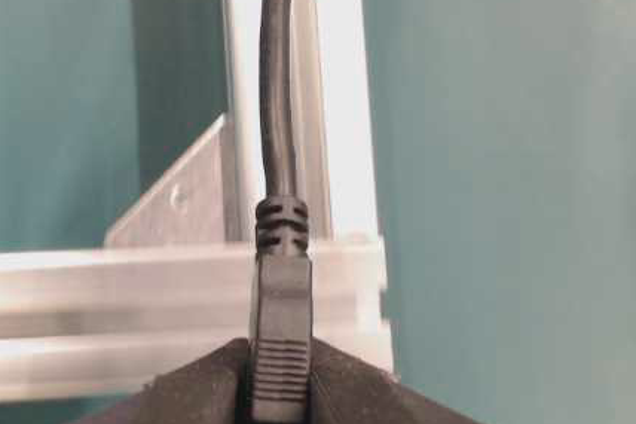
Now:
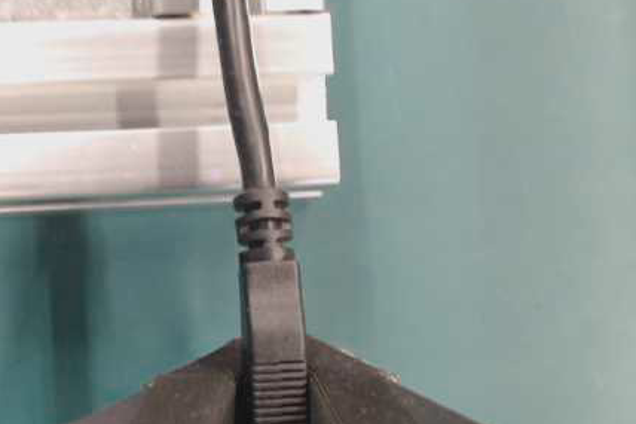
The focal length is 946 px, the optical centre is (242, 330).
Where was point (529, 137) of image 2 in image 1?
[546, 322]
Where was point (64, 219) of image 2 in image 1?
hidden
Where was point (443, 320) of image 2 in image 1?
out of view
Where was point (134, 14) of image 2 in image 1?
[226, 238]
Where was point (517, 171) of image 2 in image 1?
[537, 351]
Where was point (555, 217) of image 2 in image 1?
[570, 389]
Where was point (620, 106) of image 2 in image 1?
[622, 295]
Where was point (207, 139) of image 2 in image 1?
hidden
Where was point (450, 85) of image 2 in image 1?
[479, 280]
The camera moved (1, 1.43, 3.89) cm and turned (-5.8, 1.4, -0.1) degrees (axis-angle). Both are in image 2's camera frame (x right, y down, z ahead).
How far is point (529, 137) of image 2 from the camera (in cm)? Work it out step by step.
In image 1: (546, 322)
Lens distortion: small
Corrected for the turn = (546, 322) rotated by (5.8, -1.4, 0.1) degrees = (522, 227)
Parallax in y = 227 - 137 = 90 px
Pixels from centre = 227 - 330 = -103 px
Depth = (focal length · move down - pixels from centre · move ahead) / parallax = (946 · 1.43 - (-103) · 3.89) / 90 = (1352.78 - (-400.67)) / 90 = 1753.45 / 90 = 19.5 cm
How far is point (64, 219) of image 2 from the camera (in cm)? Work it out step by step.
In image 1: hidden, so can't triangulate
Estimated depth ≈ 18.5 cm
